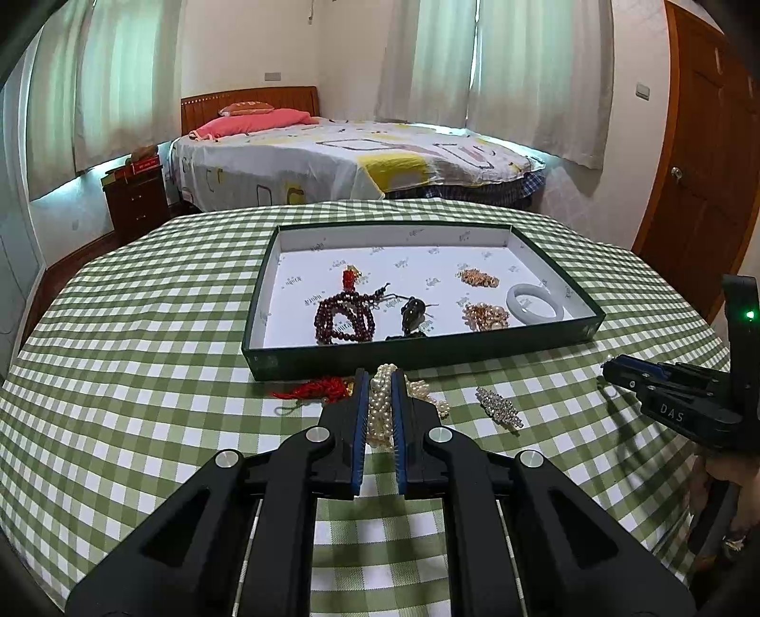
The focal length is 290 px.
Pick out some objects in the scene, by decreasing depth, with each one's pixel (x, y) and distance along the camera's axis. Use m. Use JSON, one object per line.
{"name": "red pillow", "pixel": [242, 108], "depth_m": 1.652}
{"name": "red pillow", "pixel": [217, 128], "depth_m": 1.528}
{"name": "bed", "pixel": [328, 160], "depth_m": 0.602}
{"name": "shallow rectangular box", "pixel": [449, 266], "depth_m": 0.349}
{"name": "white jade bangle", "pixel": [526, 316], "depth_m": 0.269}
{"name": "black pendant", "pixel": [413, 312], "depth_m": 0.258}
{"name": "dark red bead bracelet", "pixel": [357, 307], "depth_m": 0.258}
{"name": "red tassel", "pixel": [333, 389], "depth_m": 0.190}
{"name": "silver brooch", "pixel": [501, 410], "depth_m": 0.188}

